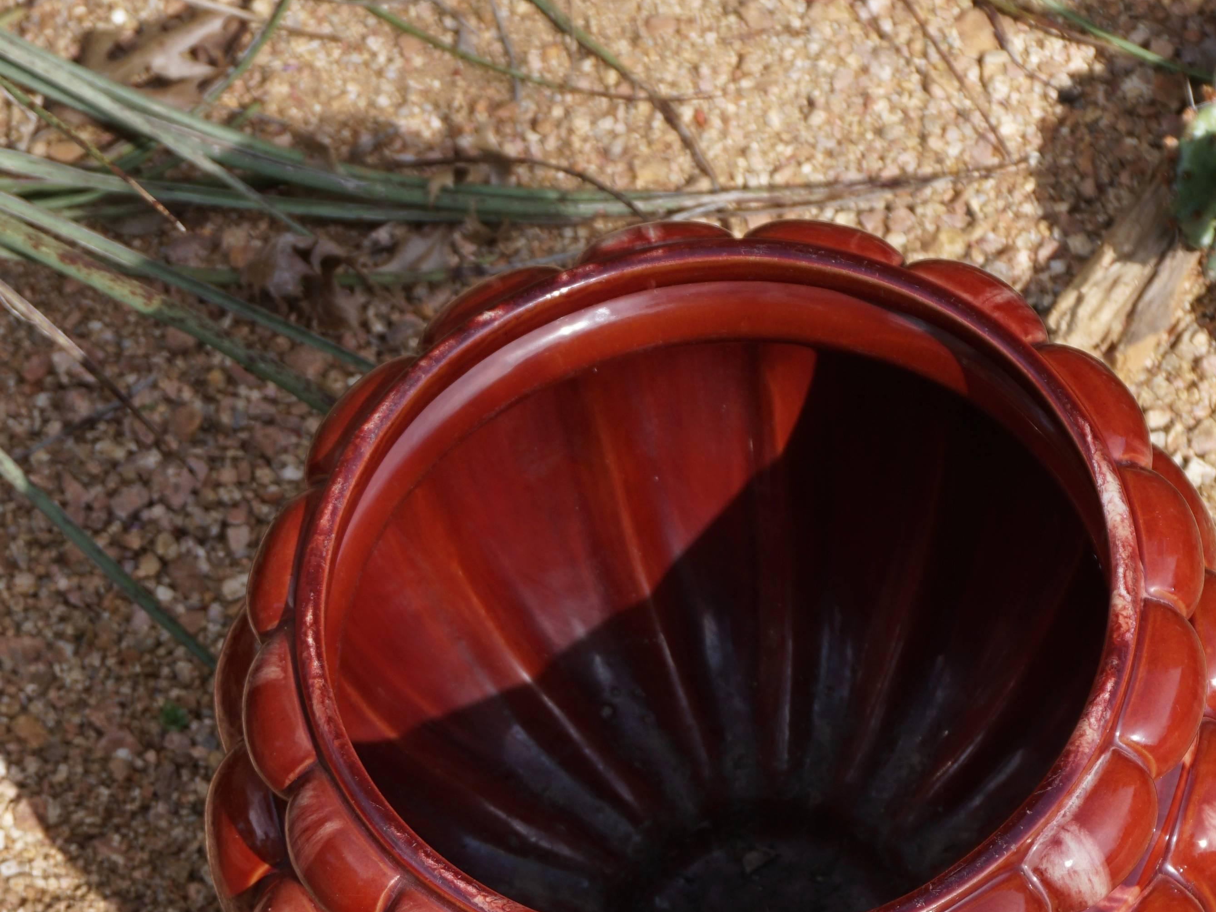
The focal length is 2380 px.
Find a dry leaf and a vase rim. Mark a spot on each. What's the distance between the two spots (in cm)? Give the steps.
Dry leaf: pixel (165, 54), depth ≈ 93.4 cm
Vase rim: pixel (663, 291), depth ≈ 66.8 cm
Gap across the image ≈ 24.9 cm
Depth gap = 93.4 - 66.8 = 26.6 cm
Straight-line distance = √(gap across the image² + depth gap²) = √(24.9² + 26.6²) = 36.4 cm
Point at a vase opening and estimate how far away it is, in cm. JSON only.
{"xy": [720, 631], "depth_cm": 79.0}
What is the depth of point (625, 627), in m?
0.779
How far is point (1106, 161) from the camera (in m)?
0.936
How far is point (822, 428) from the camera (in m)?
0.728
